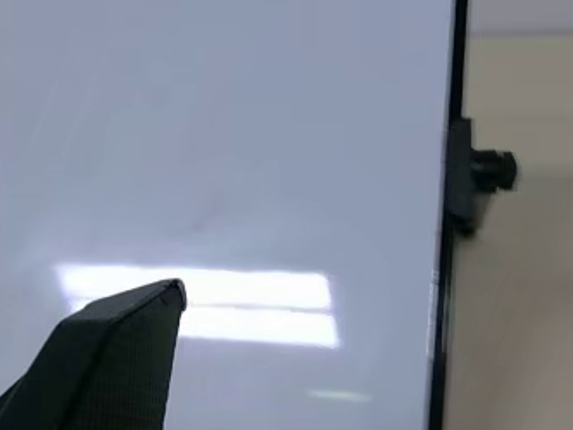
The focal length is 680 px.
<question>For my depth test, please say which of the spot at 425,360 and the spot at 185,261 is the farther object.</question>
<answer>spot at 185,261</answer>
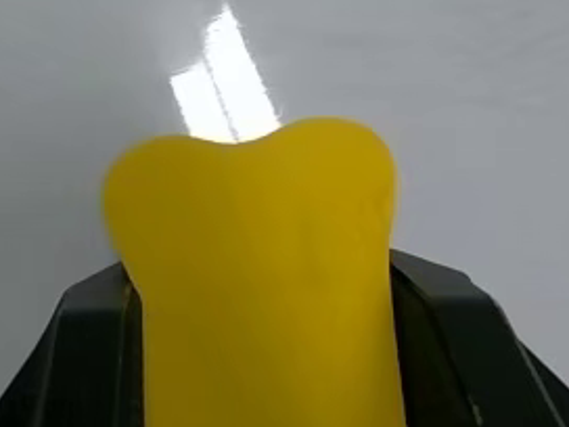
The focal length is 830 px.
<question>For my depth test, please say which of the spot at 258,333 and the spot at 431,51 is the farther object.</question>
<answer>spot at 431,51</answer>
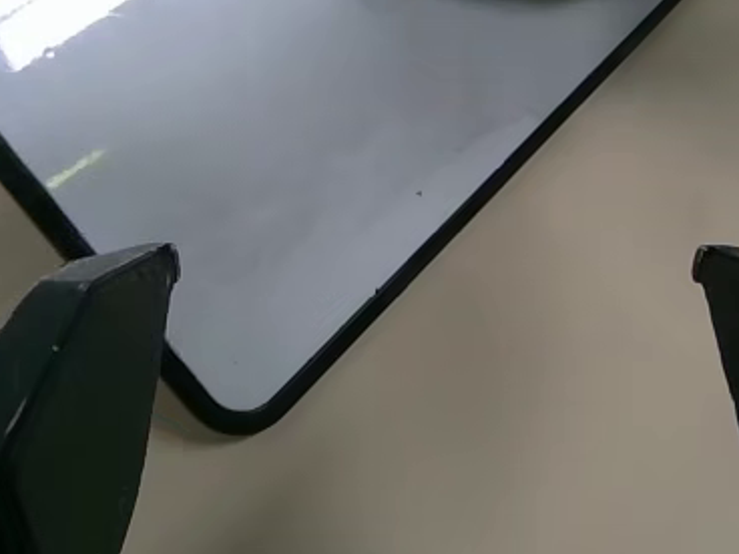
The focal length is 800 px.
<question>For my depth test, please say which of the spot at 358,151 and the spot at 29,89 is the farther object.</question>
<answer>spot at 358,151</answer>
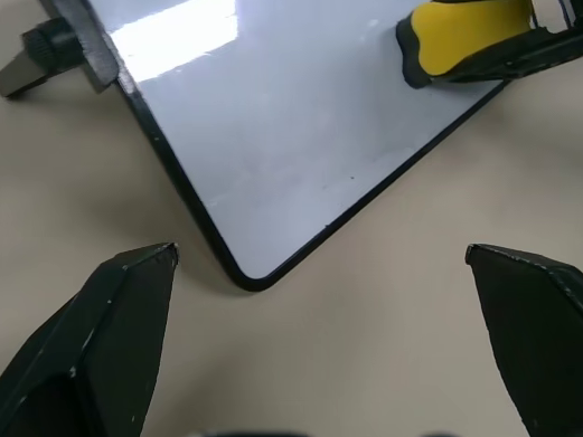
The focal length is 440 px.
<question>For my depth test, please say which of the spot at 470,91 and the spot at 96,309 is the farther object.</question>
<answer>spot at 470,91</answer>
